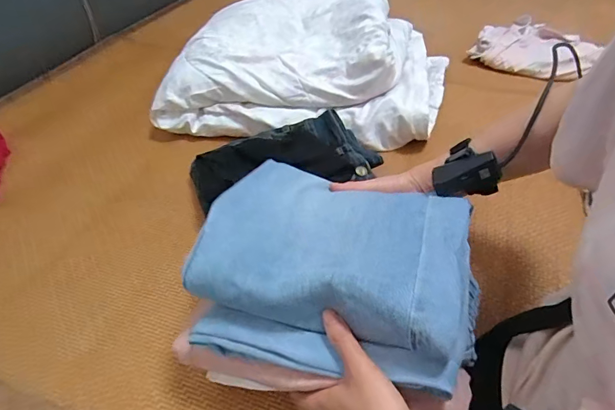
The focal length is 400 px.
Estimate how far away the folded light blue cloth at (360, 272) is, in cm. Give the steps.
Edges: (192, 247), (478, 306)
Real size: about 28.7 cm
Size in the image = sqrt((478 - 192)^2 + (306 - 247)^2) = 292 px
Distance from the camera = focal length * real size / size in the image = 400 * 28.7 / 292 = 39.3 cm
